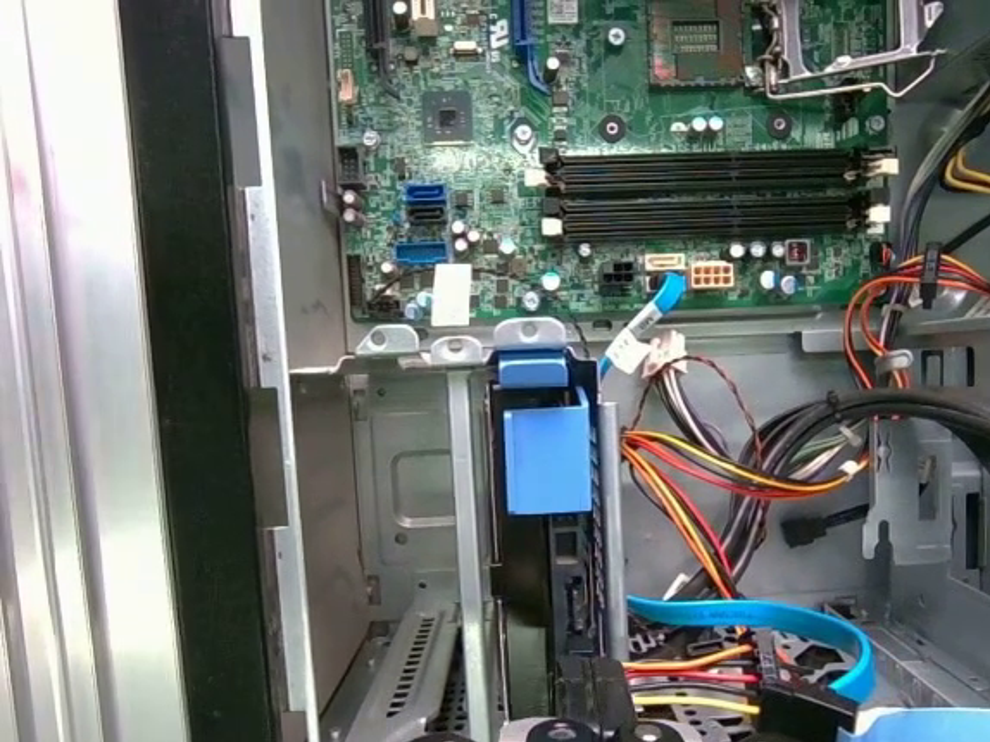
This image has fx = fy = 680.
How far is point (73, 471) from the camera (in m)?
0.319
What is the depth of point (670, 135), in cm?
30.0
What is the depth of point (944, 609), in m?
0.284
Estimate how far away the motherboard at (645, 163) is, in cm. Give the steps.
Actual size ≈ 23.2 cm
Opposite edges: (337, 163), (882, 163)
Apparent size = 882 - 337 = 545 px
Distance = focal length * actual size / apparent size = 680 * 23.2 / 545 = 28.9 cm
